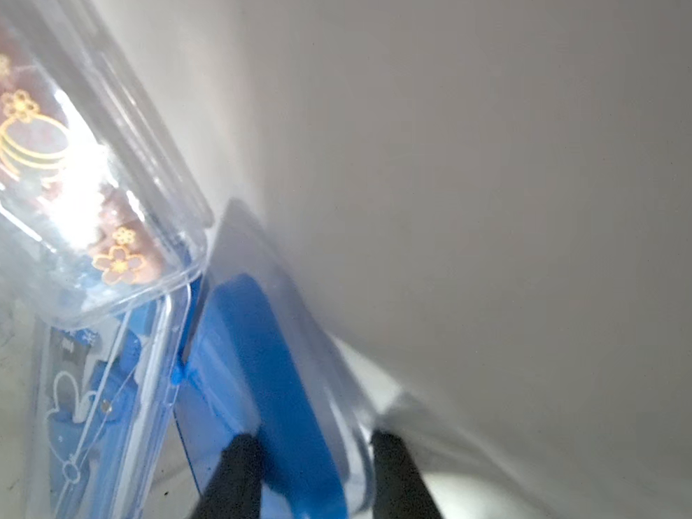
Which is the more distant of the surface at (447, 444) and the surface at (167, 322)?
The surface at (167, 322).

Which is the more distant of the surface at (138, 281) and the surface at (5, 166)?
The surface at (138, 281).

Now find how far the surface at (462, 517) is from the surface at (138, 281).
8.1 centimetres.

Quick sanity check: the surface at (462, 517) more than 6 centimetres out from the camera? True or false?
True.

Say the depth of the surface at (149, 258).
10.1 centimetres.

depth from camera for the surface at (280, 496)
8.6 centimetres.

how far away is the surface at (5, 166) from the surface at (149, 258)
3.2 centimetres.

